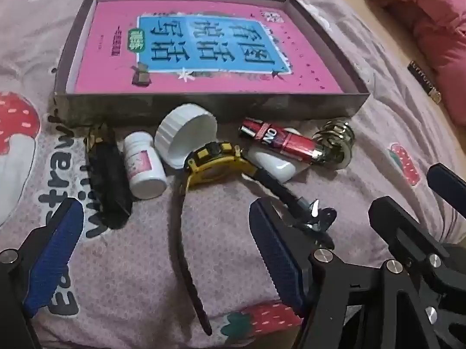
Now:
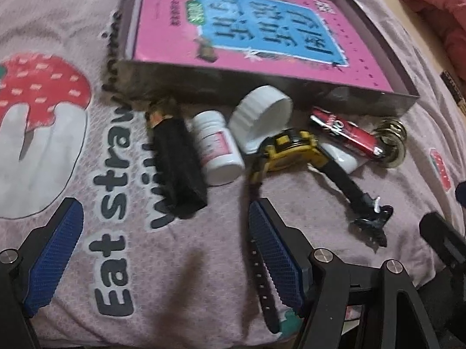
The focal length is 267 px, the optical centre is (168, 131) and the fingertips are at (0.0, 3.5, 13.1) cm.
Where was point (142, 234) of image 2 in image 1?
[79, 243]
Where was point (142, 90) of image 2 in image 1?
[79, 118]
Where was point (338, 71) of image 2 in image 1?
[278, 80]
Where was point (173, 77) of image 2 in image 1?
[107, 105]
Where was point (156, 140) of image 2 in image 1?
[91, 161]
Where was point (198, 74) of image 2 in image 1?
[130, 100]
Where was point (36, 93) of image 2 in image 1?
out of view
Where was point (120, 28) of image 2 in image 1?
[62, 64]
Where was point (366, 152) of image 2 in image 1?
[303, 157]
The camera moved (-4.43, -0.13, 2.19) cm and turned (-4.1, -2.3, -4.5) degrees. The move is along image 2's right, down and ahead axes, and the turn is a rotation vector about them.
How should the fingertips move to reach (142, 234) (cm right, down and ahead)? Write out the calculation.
Match in image 1: (79, 243)
Lens distortion: too large to triangulate
Depth by eye ≈ 15.1 cm
Right of the camera ≈ -1.6 cm
Down from the camera ≈ 6.2 cm
From the fingertips = (right, down, depth) − fingertips = (-1.6, 6.2, 15.1) − (0.0, 3.5, 13.1) = (-1.6, 2.7, 2.0) cm
Is that point where the fingertips would close? no
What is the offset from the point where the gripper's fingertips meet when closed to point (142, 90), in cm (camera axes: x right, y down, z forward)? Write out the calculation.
Match in image 1: (79, 118)
Lens distortion: too large to triangulate
Depth by eye ≈ 19.2 cm
Right of the camera = (x − centre x) × depth ÷ focal length = (142 − 168) × 19.2 ÷ 267 = -1.9 cm
Down from the camera = (y − centre y) × depth ÷ focal length = (90 − 131) × 19.2 ÷ 267 = -2.9 cm
From the fingertips = (right, down, depth) − fingertips = (-1.9, -2.9, 19.2) − (0.0, 3.5, 13.1) = (-1.9, -6.4, 6.1) cm
Is that point where the fingertips would close? no
